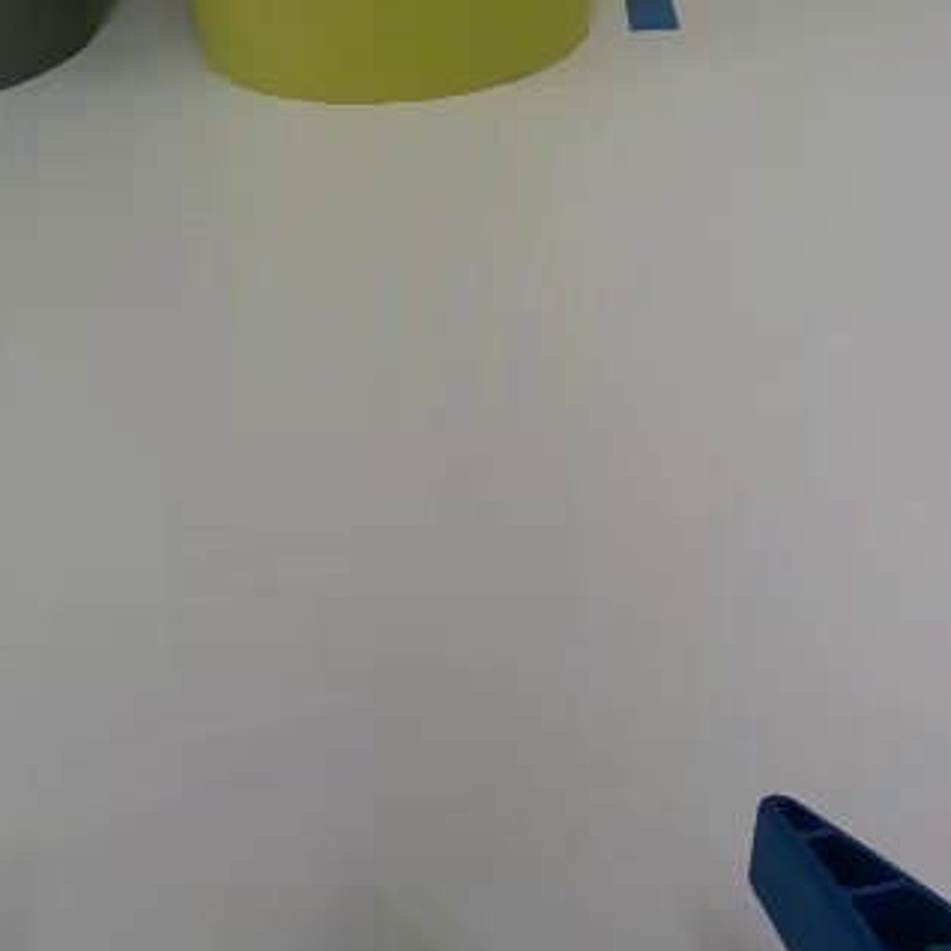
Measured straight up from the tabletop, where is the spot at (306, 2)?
37 millimeters
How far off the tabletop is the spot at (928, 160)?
0 millimeters
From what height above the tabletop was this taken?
167 millimeters
